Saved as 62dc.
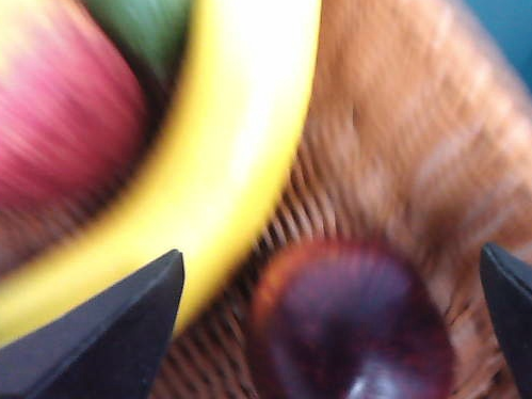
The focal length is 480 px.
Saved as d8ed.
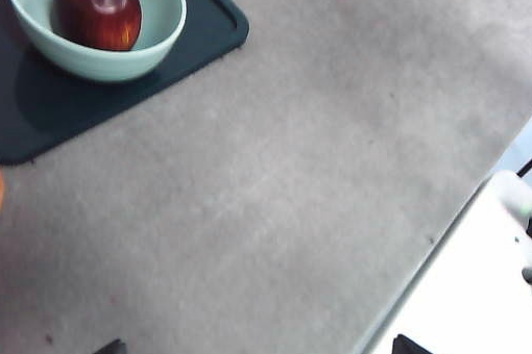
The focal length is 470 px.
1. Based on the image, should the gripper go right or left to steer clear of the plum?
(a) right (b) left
(a)
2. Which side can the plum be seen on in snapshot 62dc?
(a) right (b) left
(a)
